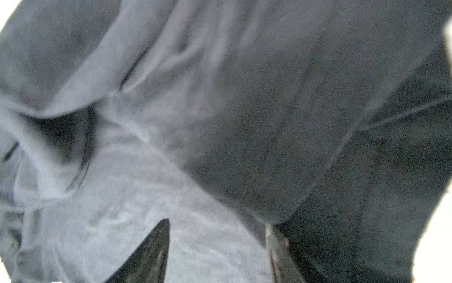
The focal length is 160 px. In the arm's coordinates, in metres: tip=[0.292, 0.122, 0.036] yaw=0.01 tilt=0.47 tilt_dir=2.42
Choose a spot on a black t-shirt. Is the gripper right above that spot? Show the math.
Black t-shirt: pixel (318, 122)
Going straight down, the gripper lands at: (228, 204)
Error right in the picture: about 0.053 m
Error up in the picture: about 0.058 m
Picture right, in the arm's axes = (cos(yaw), sin(yaw)) = (cos(0.01), sin(0.01)) = (1.000, 0.010)
Picture up, in the arm's axes = (-sin(yaw), cos(yaw)) = (-0.010, 1.000)
Move = error right * picture right + error up * picture up = 0.053 * (1.000, 0.010) + 0.058 * (-0.010, 1.000) = (0.052, 0.059) m
Goal = tip + move = (0.292, 0.122) + (0.052, 0.059) = (0.344, 0.181) m
Length of the move = sqrt(0.052^2 + 0.059^2) = 0.079 m
Lined up (within 0.02 m)? 0.079 >= 0.02, so no
